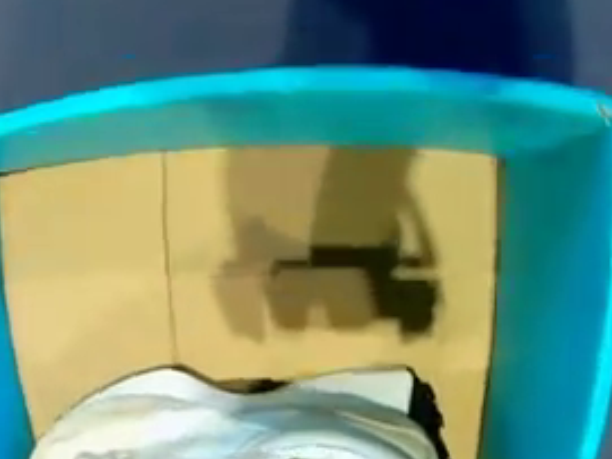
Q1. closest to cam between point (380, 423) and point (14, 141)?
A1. point (14, 141)

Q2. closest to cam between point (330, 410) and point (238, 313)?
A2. point (330, 410)

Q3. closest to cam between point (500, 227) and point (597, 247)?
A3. point (597, 247)

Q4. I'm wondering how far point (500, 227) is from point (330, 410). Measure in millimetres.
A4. 153 mm

